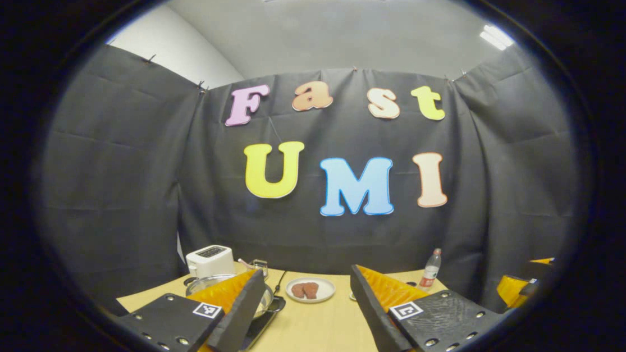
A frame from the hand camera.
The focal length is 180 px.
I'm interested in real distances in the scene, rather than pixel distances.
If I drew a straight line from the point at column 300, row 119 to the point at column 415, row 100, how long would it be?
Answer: roughly 741 mm
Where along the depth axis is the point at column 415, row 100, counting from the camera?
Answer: roughly 911 mm
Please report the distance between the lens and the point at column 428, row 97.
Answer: roughly 890 mm
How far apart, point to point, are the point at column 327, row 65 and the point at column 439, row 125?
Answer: roughly 1966 mm
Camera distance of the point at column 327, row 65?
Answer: roughly 2103 mm
